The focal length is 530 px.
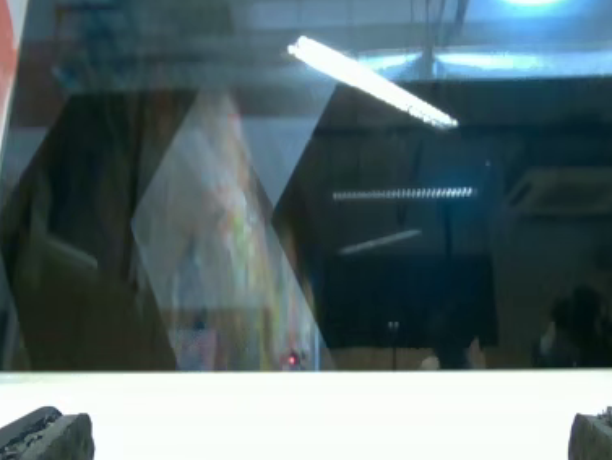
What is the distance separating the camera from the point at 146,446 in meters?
0.66

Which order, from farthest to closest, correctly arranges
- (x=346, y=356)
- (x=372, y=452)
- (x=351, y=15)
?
(x=351, y=15), (x=346, y=356), (x=372, y=452)

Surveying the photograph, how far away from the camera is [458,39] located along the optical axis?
767 millimetres

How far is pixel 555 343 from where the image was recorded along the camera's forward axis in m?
0.64

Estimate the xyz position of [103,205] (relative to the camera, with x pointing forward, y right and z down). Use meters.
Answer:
(0.776, -0.290, -0.034)

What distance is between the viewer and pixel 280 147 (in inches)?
30.02

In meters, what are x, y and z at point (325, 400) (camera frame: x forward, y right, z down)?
(0.649, 0.025, 0.213)

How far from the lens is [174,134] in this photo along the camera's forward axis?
2.602 feet

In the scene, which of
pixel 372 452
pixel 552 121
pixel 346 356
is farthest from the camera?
pixel 552 121

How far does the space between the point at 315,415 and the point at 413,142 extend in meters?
0.39

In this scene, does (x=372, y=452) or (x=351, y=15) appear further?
(x=351, y=15)

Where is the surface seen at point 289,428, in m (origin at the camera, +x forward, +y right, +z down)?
(0.645, -0.019, 0.245)

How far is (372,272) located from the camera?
2.281 ft

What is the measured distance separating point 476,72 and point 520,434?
492mm

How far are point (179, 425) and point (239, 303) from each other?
0.557 feet

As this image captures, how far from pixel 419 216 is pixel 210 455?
15.99 inches

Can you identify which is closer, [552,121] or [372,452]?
[372,452]

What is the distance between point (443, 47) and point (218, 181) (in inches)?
14.93

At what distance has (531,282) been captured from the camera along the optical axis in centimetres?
66.5

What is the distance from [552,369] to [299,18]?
2.023ft

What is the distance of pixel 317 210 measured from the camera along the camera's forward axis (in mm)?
729

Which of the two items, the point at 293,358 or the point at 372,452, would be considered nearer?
the point at 372,452

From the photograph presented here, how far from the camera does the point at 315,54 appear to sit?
0.80 m
